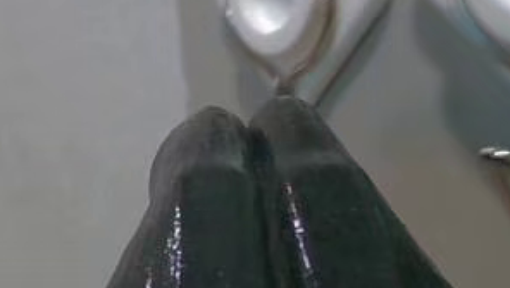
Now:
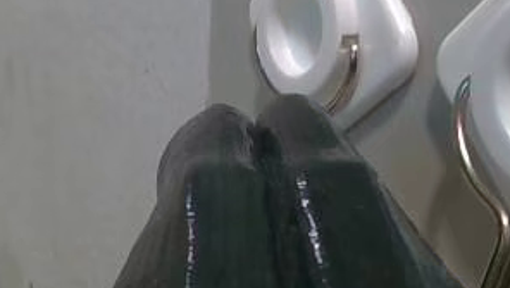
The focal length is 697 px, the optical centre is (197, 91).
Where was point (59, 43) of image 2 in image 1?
[26, 102]
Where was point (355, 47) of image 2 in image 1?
out of view
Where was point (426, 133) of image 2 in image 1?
[418, 45]
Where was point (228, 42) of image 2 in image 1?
[199, 34]
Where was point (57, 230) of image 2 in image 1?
out of view
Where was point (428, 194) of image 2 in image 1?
[431, 105]
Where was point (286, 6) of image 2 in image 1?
out of view
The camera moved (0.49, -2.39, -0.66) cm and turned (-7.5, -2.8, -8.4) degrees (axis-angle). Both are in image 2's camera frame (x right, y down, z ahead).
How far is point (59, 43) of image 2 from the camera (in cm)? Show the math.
In image 1: (26, 102)
Lens distortion: small
Corrected for the turn = (26, 102) rotated by (7.5, 2.8, 8.4) degrees = (67, -12)
Shift in y = -12 - 43 = -55 px
Pixels from centre = -12 - 91 = -103 px
Depth = (focal length * move down - pixels from centre * move ahead) / shift = (697 * (-2.39) - (-103) * (-0.66)) / (-55) = (-1665.83 - 67.98) / (-55) = -1733.81 / (-55) = 31.5 cm
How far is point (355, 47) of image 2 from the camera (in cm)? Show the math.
In image 1: out of view, so can't triangulate
Estimated depth ≈ 13.2 cm
